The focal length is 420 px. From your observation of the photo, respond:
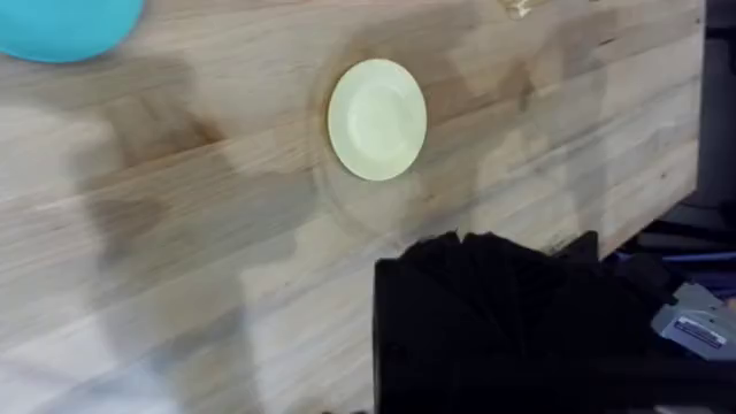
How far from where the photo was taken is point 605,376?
105 mm

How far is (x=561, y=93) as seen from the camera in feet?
1.867

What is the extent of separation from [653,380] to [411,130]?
0.351 metres

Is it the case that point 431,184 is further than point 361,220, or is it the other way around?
point 431,184

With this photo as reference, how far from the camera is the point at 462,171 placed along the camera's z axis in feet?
1.604

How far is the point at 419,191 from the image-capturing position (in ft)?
1.497

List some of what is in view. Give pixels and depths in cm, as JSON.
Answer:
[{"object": "teal plate", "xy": [63, 24], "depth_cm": 26.6}, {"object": "yellow plate", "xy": [378, 119], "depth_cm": 40.9}]

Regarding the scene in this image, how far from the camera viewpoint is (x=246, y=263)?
14.12 inches

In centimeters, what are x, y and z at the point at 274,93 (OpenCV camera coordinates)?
(-7.6, -9.9, 35.2)

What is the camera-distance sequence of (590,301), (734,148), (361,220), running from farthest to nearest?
(734,148), (361,220), (590,301)

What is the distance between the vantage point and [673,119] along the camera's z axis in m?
0.767

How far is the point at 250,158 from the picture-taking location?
34.8cm

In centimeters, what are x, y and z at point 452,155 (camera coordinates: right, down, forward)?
(10.0, -6.3, 47.6)

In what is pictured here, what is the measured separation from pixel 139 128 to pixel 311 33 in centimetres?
16.1

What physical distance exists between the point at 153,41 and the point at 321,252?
21.8cm

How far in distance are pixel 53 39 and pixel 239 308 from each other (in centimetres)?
23.3

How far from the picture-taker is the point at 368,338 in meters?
0.447

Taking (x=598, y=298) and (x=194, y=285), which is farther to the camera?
(x=194, y=285)
